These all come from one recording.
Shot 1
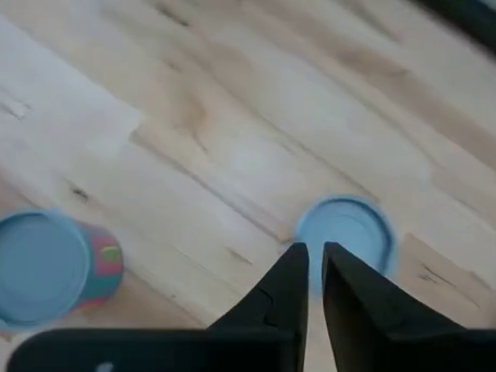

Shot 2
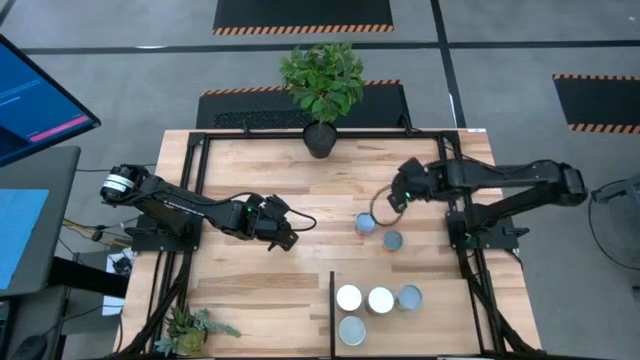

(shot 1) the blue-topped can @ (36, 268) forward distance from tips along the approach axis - 6 cm
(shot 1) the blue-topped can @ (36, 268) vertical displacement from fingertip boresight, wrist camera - 4 cm down
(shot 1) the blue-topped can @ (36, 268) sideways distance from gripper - 14 cm to the left
